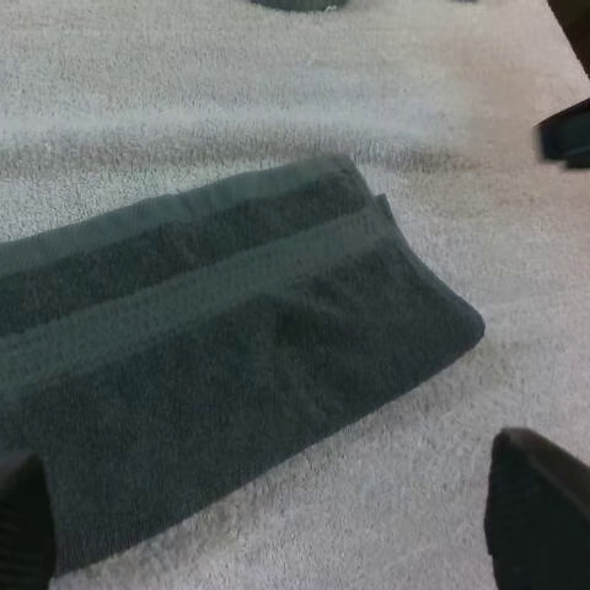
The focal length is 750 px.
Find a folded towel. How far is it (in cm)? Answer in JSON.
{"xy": [193, 357], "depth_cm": 38.1}
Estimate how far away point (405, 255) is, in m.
0.475
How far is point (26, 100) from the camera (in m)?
0.388
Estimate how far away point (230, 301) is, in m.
0.403
